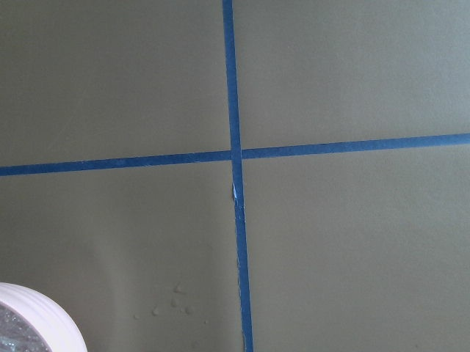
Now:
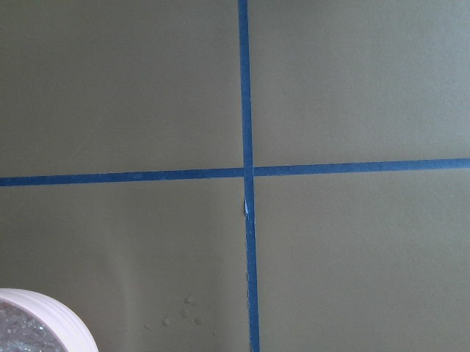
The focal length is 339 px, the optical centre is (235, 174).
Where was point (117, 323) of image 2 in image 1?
[105, 315]
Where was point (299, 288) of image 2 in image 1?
[292, 274]
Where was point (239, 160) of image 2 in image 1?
[226, 142]
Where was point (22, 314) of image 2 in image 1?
[5, 308]
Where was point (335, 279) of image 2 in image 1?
[329, 263]
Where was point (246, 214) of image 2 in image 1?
[235, 199]
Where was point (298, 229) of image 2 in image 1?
[289, 212]
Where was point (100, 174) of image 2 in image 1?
[82, 162]
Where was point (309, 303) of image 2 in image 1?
[303, 289]
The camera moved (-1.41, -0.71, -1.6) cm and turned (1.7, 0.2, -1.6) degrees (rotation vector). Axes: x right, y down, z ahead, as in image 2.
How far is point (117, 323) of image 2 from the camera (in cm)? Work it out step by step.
In image 1: (105, 315)
Lens distortion: small
Corrected for the turn = (105, 315) rotated by (-1.7, -0.2, 1.6) degrees = (98, 323)
Parallax in x = 98 - 117 = -19 px
Pixels from centre = 98 - 235 = -137 px
Depth = (focal length × move right - pixels from centre × move ahead) / parallax = (339 × (-1.41) - (-137) × (-1.6)) / (-19) = (-477.99 - 219.2) / (-19) = -697.19 / (-19) = 36.7 cm
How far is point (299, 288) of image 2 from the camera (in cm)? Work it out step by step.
In image 1: (292, 274)
Lens distortion: small
Corrected for the turn = (292, 274) rotated by (-1.7, -0.2, 1.6) degrees = (288, 287)
Parallax in x = 288 - 299 = -11 px
Pixels from centre = 288 - 235 = 53 px
Depth = (focal length × move right - pixels from centre × move ahead) / parallax = (339 × (-1.41) - 53 × (-1.6)) / (-11) = (-477.99 - (-84.8)) / (-11) = -393.19 / (-11) = 35.7 cm
